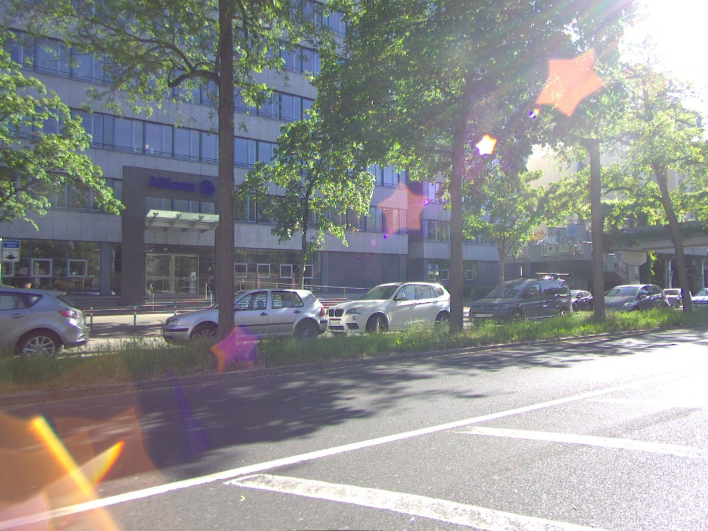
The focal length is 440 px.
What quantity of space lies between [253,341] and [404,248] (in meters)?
30.6

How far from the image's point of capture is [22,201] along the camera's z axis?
19.6 meters

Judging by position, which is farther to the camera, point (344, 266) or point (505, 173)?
point (344, 266)

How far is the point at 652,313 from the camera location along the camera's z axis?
16.5m

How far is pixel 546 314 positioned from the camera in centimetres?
1526

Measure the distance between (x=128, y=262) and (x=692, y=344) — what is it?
79.4ft

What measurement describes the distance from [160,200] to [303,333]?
21256mm

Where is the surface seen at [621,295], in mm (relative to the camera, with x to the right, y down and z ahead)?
(12066, 1316, 20112)

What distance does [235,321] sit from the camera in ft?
33.4

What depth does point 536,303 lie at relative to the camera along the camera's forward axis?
16163 millimetres

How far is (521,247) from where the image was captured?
36121 millimetres

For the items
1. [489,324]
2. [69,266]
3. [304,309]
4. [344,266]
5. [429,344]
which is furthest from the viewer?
[344,266]

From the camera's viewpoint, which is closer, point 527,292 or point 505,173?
point 505,173

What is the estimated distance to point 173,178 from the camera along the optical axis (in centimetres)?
2476

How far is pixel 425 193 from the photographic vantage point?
44.1 meters

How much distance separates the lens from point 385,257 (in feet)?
121

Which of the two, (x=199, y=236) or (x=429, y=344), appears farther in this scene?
(x=199, y=236)

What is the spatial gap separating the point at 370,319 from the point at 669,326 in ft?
34.8

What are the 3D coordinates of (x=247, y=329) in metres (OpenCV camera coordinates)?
(-2.55, 1.47, 10.32)

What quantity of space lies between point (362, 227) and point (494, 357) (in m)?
27.3

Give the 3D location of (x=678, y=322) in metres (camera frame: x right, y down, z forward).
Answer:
(11.86, 2.02, 16.33)

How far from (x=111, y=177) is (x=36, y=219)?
466 cm

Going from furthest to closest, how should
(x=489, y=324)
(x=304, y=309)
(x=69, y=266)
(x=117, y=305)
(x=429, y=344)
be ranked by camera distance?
1. (x=69, y=266)
2. (x=117, y=305)
3. (x=489, y=324)
4. (x=304, y=309)
5. (x=429, y=344)
